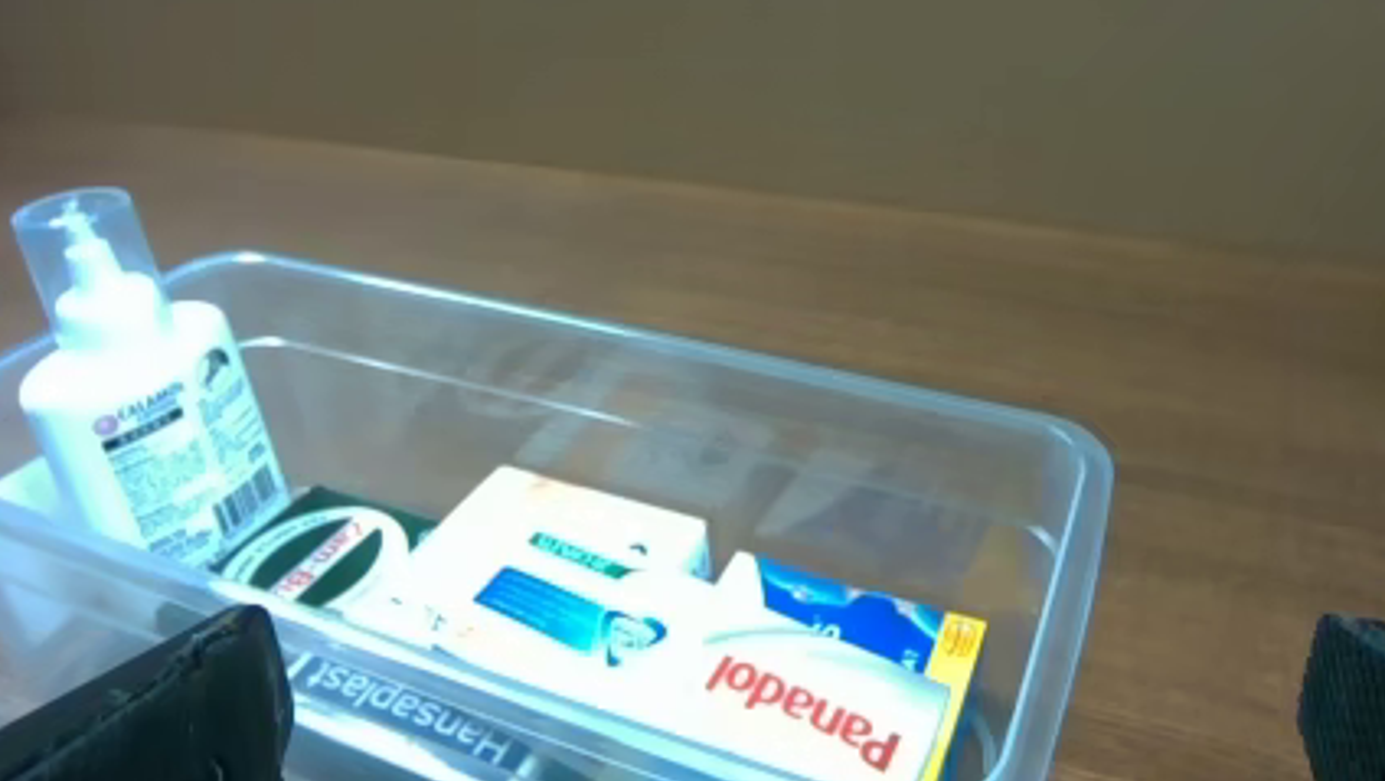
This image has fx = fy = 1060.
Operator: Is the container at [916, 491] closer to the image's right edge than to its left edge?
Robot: Yes
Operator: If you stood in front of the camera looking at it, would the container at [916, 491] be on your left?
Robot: Yes
